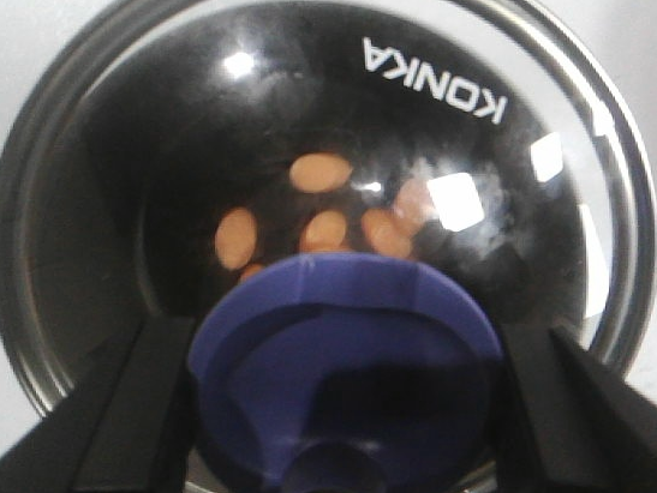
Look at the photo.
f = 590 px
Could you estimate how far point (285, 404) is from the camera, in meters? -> 0.100 m.
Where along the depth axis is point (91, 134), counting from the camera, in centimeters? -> 17.3 cm.
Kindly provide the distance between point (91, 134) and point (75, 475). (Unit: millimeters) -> 122 mm.
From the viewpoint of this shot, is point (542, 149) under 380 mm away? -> Yes.
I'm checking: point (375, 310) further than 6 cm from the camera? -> Yes.
